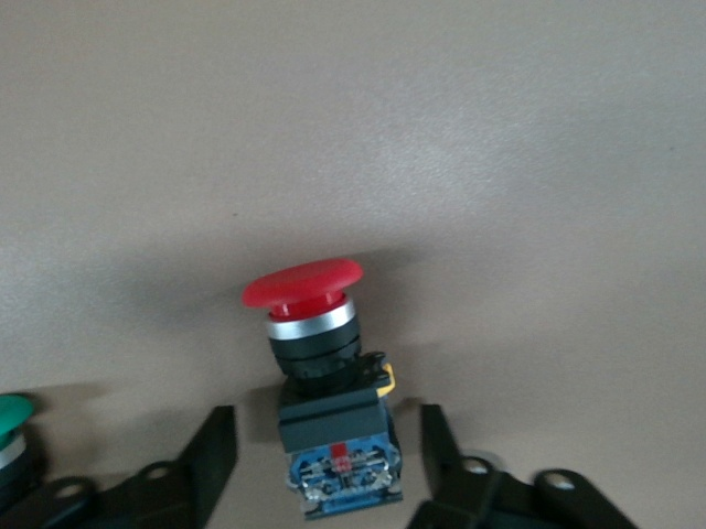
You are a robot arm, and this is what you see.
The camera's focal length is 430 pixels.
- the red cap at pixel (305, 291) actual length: 1.5 inches.
